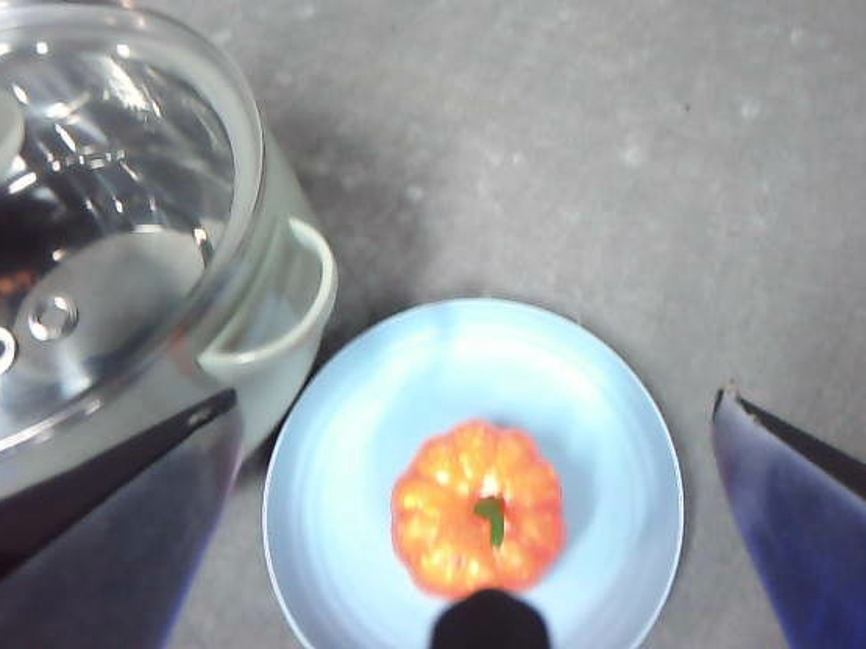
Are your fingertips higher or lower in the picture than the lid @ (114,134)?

In the picture, the fingertips appear lower than the lid @ (114,134).

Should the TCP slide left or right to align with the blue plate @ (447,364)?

It's left for the blue plate @ (447,364).

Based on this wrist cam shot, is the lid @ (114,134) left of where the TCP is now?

Yes.

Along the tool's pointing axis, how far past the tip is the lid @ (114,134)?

Still 24.6cm.

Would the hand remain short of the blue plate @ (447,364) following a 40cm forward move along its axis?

No.

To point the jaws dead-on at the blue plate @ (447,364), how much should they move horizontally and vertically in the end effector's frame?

It's 1.7cm left and 11.5cm down.

